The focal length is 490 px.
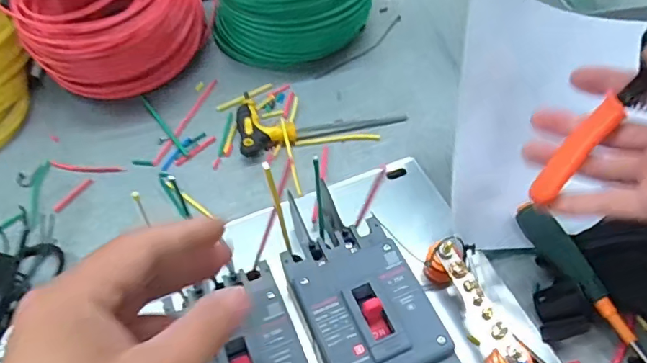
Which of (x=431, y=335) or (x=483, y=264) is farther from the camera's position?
(x=483, y=264)

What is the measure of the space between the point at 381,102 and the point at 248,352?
325 mm

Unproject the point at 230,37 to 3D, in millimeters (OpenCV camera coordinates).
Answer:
(-109, -168, 568)

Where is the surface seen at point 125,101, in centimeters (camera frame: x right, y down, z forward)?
(-22.4, -9.1, 54.5)

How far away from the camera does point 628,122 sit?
329mm

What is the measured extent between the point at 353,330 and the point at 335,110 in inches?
11.18

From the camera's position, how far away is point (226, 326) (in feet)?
0.75

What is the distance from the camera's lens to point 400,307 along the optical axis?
30.4cm

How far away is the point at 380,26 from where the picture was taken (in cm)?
60.3

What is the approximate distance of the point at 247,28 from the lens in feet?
1.79

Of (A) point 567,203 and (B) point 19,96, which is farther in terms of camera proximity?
(B) point 19,96

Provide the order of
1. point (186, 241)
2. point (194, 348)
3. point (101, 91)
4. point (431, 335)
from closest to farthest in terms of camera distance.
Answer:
1. point (194, 348)
2. point (186, 241)
3. point (431, 335)
4. point (101, 91)

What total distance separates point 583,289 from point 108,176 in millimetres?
433

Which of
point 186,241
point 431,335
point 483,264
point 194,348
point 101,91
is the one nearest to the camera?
point 194,348

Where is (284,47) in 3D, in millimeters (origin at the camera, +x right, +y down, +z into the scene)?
(-45, -153, 554)

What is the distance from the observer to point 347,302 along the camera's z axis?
305 mm

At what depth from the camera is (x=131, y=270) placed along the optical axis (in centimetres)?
21.7

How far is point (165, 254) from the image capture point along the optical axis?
23.3 centimetres

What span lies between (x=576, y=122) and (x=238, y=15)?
0.37 meters

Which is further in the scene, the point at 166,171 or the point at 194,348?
the point at 166,171

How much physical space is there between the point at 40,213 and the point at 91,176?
0.188ft

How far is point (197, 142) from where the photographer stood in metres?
0.51

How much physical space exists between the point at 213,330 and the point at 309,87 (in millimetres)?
371
